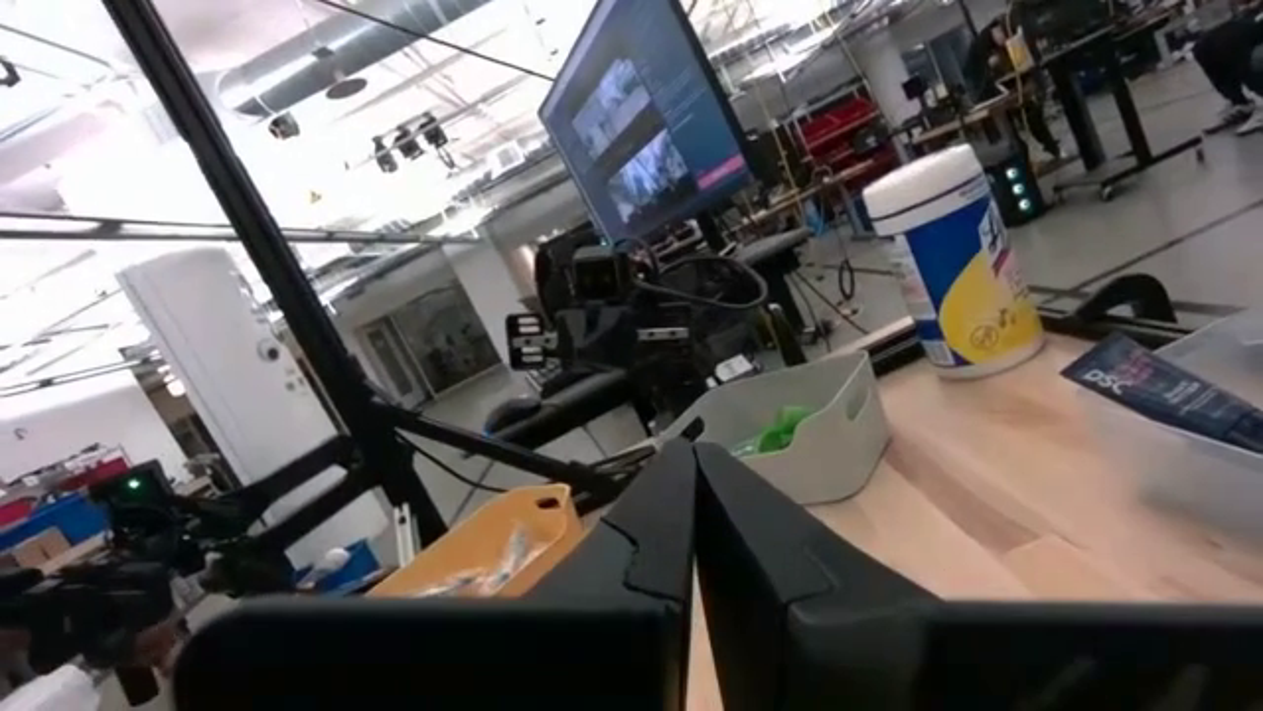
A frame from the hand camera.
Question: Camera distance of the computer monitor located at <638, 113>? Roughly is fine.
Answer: 123 cm

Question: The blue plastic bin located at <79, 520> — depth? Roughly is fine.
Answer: 321 cm

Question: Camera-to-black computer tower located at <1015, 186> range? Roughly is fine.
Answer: 433 cm

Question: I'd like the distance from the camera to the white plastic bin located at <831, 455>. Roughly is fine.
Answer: 52 cm

